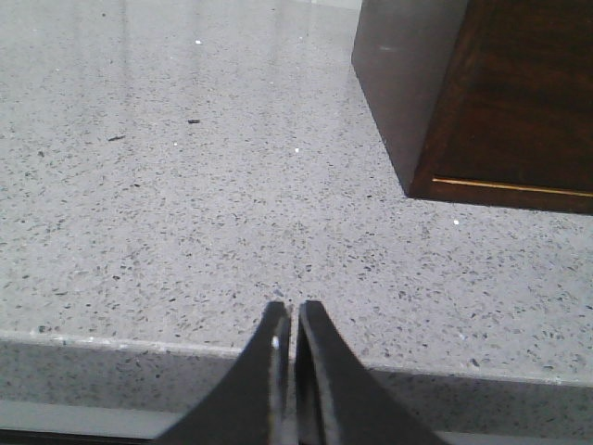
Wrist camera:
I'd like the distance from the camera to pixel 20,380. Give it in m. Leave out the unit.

0.169

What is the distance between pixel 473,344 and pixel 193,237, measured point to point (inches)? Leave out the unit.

5.0

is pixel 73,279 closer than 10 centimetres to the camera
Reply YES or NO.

NO

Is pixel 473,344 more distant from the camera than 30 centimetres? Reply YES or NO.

NO

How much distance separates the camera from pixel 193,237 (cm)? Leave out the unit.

21.2

